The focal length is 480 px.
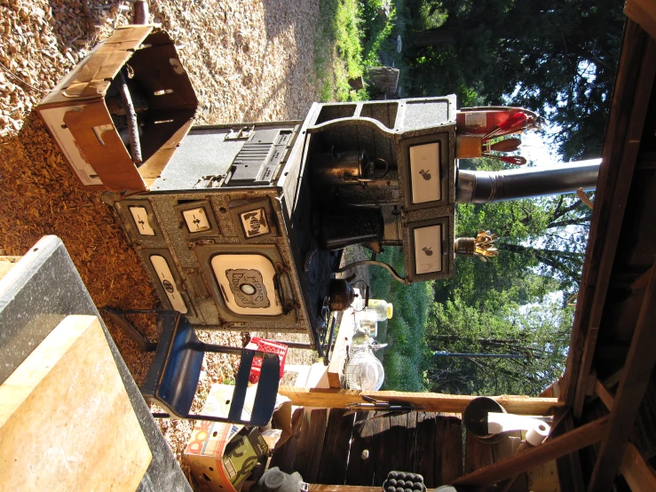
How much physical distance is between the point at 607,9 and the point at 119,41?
497 inches

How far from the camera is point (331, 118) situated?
13.8 ft

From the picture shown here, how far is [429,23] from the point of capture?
1645 cm

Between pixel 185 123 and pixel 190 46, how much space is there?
1.93 m

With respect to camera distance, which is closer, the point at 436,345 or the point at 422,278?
the point at 422,278

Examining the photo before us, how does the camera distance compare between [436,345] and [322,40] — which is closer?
[322,40]

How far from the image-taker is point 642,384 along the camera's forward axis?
7.89 ft

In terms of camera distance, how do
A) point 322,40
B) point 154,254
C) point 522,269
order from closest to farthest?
point 154,254 < point 322,40 < point 522,269

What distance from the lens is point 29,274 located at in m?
1.65

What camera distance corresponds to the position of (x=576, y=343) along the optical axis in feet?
10.0

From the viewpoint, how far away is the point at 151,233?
3.75 m

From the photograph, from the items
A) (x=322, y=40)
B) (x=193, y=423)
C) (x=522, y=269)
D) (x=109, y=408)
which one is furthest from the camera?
(x=522, y=269)

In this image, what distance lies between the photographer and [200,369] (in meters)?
4.08

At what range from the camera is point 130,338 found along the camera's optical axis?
4.23 m

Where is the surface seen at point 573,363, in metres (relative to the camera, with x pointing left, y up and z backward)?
(-1.62, -0.78, -3.16)

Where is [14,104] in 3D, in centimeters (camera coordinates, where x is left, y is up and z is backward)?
(215, 97, -328)

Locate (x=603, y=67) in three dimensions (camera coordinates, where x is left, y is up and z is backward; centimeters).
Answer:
(-705, 456, -1227)

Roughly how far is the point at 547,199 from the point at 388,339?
8.31 m

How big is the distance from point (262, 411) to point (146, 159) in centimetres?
218

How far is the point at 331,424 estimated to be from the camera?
4.18 m

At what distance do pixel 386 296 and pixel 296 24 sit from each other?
758 centimetres

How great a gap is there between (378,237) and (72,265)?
273 cm
